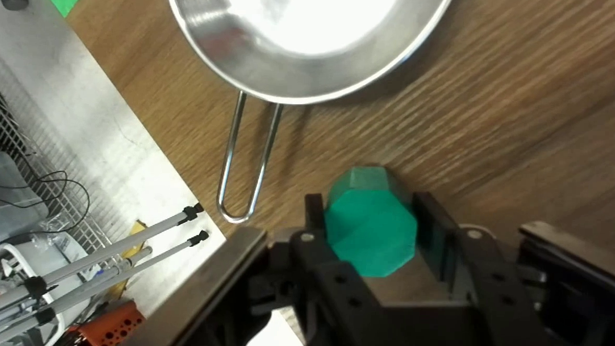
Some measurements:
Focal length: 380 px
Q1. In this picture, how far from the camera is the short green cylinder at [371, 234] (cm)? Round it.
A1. 16

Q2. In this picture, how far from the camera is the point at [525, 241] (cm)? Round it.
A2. 12

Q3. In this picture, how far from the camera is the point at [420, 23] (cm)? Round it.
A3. 16

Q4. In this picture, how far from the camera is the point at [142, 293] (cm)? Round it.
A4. 127

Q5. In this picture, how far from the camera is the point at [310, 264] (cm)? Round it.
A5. 11

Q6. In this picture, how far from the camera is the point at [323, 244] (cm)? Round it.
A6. 12

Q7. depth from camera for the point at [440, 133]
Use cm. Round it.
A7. 19

